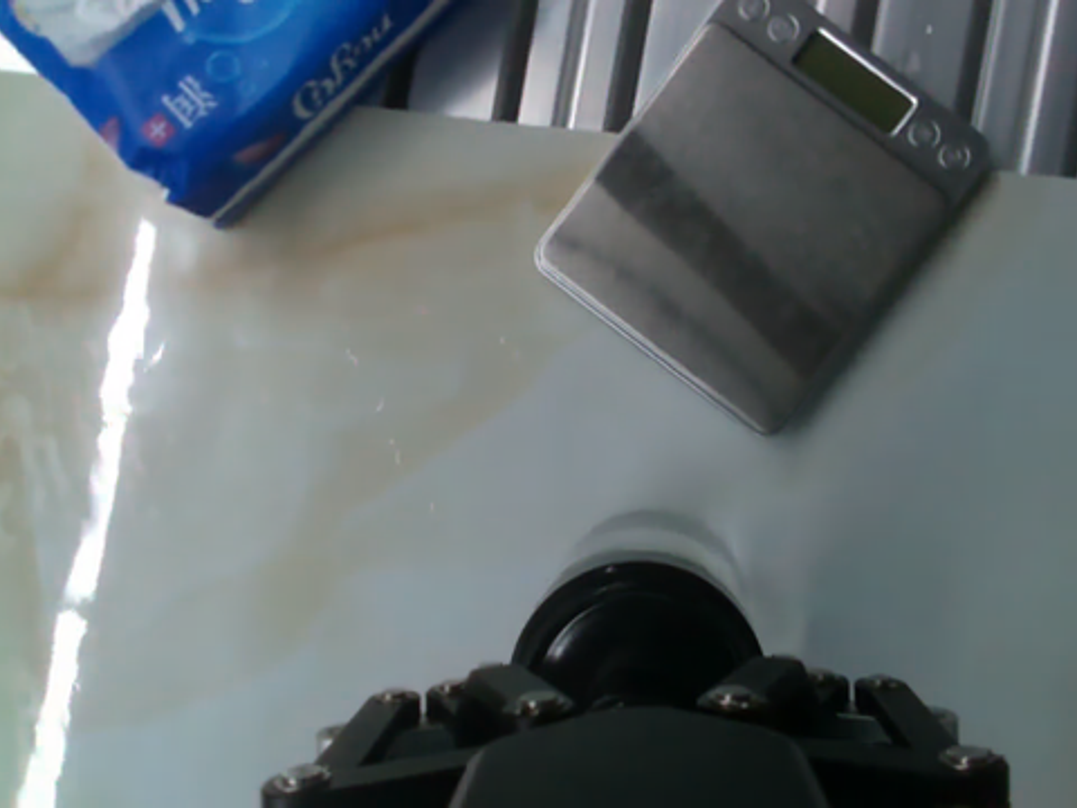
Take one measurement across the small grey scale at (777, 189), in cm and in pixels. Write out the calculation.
Actual span ≈ 12.3 cm
Edges: (653, 354), (876, 61)
Span in pixels = √((876 - 653)² + (354 - 61)²) = 368 px
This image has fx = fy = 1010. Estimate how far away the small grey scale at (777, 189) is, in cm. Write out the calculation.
Depth = focal length · actual span / span in pixels = 1010 · 12.3 / 368 = 33.8 cm
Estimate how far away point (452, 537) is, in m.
0.357
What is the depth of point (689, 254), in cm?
34.1
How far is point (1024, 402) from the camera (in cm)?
34.9
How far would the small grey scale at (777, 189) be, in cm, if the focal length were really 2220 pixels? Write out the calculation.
Depth = focal length · actual span / span in pixels = 2220 · 12.3 / 368 = 74.2 cm
